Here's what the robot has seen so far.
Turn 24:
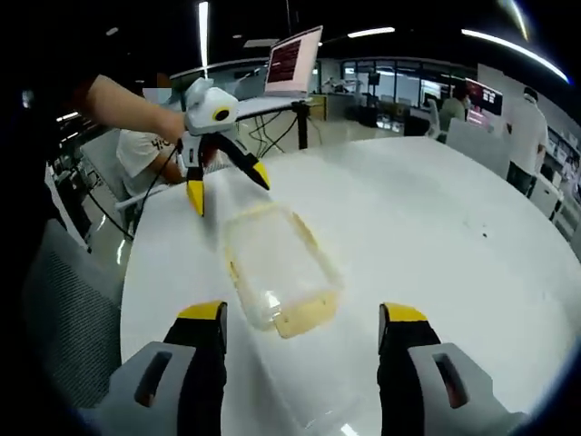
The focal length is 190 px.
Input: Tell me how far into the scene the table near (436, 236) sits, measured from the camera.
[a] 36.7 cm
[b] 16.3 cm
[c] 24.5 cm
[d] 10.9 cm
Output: c
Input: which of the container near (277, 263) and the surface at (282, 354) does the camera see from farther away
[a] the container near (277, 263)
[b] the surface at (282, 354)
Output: a
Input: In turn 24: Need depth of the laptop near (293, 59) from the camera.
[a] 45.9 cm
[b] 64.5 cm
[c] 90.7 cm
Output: a
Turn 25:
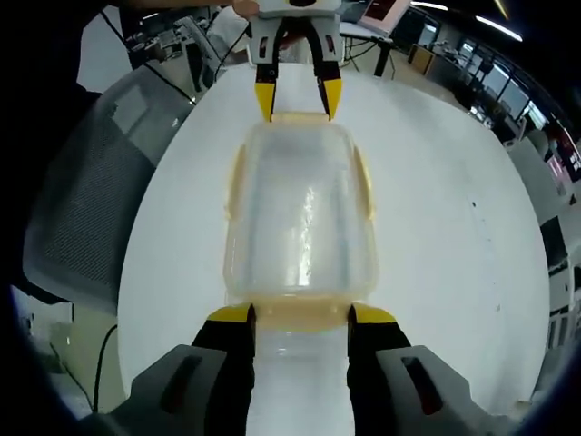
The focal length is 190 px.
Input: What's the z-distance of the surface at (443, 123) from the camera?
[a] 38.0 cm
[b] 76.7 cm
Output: a
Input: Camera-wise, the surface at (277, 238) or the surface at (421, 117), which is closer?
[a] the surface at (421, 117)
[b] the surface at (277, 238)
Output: b
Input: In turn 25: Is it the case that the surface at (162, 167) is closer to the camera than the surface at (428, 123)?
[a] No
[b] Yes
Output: b
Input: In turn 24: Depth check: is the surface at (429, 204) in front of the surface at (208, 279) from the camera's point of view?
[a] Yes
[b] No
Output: b
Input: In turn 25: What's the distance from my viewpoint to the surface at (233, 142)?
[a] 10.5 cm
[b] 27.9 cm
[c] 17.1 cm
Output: b
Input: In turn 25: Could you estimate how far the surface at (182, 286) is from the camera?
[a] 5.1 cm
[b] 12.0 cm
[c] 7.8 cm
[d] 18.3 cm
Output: d
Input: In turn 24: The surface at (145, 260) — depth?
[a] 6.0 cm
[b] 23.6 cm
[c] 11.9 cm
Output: b
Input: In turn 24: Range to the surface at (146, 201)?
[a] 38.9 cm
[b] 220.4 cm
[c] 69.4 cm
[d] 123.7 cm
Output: a
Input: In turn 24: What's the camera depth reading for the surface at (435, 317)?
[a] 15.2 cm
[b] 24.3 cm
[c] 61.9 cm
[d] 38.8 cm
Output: a
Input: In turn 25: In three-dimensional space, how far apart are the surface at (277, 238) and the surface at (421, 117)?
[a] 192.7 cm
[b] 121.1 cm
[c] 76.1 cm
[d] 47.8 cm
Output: d
